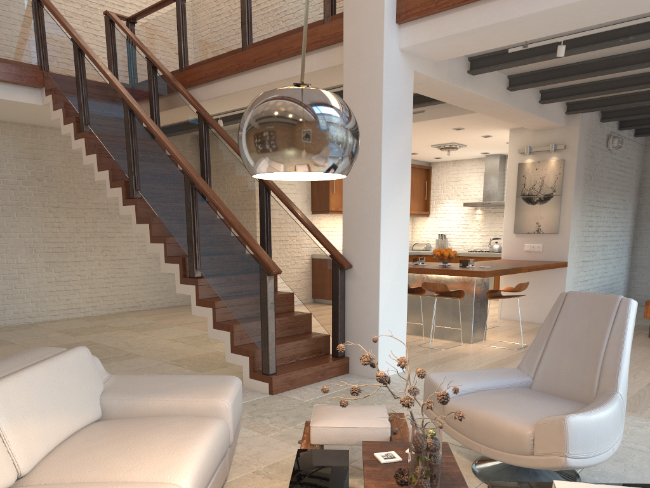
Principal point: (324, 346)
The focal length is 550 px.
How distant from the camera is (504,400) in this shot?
3.06 m

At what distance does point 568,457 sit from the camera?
251cm

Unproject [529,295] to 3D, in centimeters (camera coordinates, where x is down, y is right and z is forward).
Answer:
(-77, 307, 831)

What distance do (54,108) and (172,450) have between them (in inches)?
232

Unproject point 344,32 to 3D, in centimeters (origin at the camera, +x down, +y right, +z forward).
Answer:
(-273, 17, 481)

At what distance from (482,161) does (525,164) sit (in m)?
3.51

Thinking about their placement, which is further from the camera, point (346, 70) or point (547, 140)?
point (547, 140)

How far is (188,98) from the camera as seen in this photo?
20.5ft

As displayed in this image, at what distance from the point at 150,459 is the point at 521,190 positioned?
740cm

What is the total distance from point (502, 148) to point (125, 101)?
6988 millimetres

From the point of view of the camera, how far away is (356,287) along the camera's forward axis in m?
5.15

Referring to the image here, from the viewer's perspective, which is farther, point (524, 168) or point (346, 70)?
point (524, 168)

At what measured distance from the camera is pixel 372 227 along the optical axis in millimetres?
4919

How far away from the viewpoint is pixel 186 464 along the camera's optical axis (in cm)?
228

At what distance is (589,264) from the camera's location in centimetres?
855

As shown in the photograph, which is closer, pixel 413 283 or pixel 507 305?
pixel 413 283

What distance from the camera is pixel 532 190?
8018mm

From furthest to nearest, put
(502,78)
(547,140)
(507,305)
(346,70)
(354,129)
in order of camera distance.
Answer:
1. (507,305)
2. (547,140)
3. (502,78)
4. (346,70)
5. (354,129)

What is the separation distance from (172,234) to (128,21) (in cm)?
395

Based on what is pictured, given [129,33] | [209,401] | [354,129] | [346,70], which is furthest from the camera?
[129,33]

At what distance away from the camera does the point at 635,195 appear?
9885 mm

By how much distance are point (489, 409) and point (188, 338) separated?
495 cm

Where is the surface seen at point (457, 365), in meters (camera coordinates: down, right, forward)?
(0.18, 1.36, 5.70)
